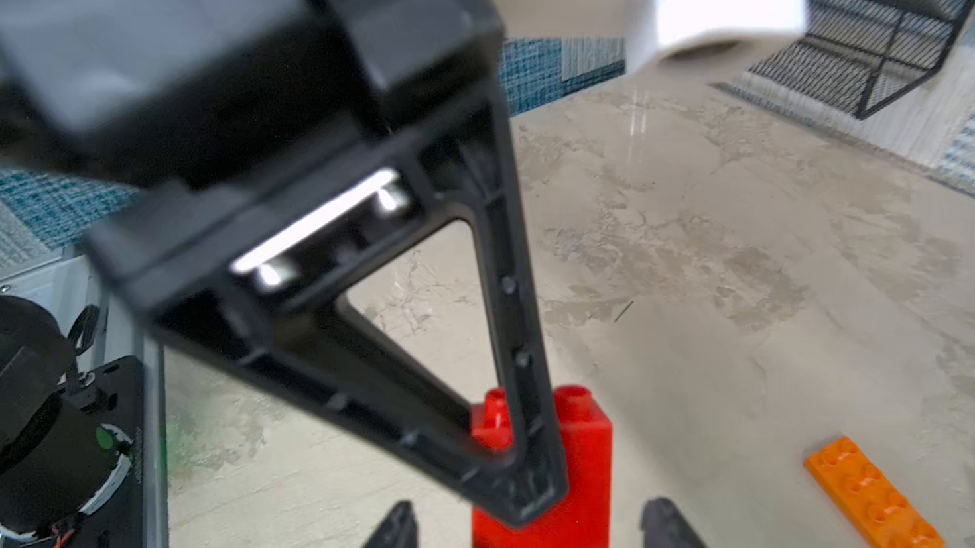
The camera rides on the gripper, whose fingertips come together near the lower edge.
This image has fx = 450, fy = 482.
### Looking at the image, does the orange brick located at (904, 539) sit to the right of the end effector? Answer yes or no.
Yes.

### how far till the fingertips are even with the orange brick located at (904, 539)
Measure in cm. Answer in a sentence.
Only counting the approach direction, the orange brick located at (904, 539) is forward of the fingertip plane by 10 cm.

### Which way, up or down in the wrist camera picture, should the jaws move so they point straight at the orange brick located at (904, 539)? Answer in a sentence.
In image space, the end effector points at the orange brick located at (904, 539) after moving down.

